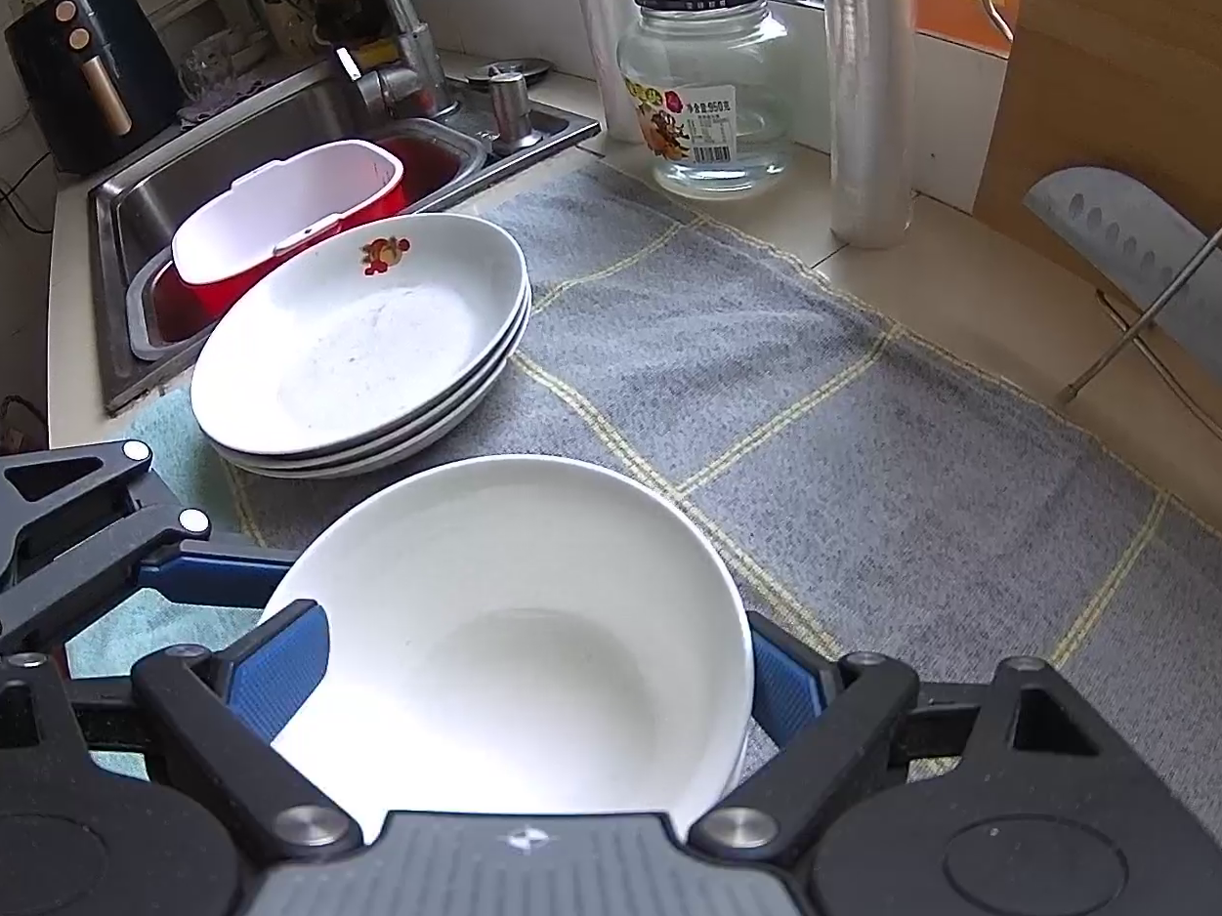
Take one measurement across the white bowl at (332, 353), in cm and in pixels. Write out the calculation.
Real size ≈ 18.0 cm
Edge pixels: (198, 423), (518, 248)
Apparent size = sqrt((518 - 198)^2 + (423 - 248)^2) = 365 px
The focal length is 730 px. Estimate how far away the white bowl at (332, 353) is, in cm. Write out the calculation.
Depth = focal length * real size / apparent size = 730 * 18.0 / 365 = 36.0 cm
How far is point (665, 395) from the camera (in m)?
0.321
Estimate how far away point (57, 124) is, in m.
0.878
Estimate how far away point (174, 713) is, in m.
0.075
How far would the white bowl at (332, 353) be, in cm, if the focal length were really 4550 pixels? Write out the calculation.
Depth = focal length * real size / apparent size = 4550 * 18.0 / 365 = 224.4 cm
